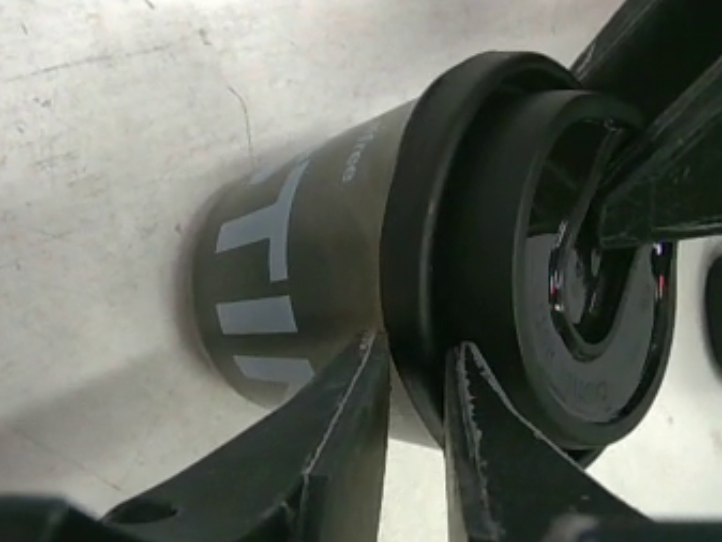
How far away does pixel x=324, y=474 sit from the point where this was shot?
Approx. 8.6 centimeters
pixel x=271, y=262 or pixel x=191, y=427 nearer to camera
Pixel x=271, y=262
Need depth of pixel x=148, y=290 from the camera.
Approx. 21.7 centimeters
So which is further, pixel x=103, y=485 or pixel x=271, y=56?
Pixel x=271, y=56
What's the range from the camera to pixel x=433, y=206?
Approx. 14.2 centimeters
What's the straight distance from pixel x=191, y=427 over to pixel x=324, y=474?
Approx. 14.4 centimeters
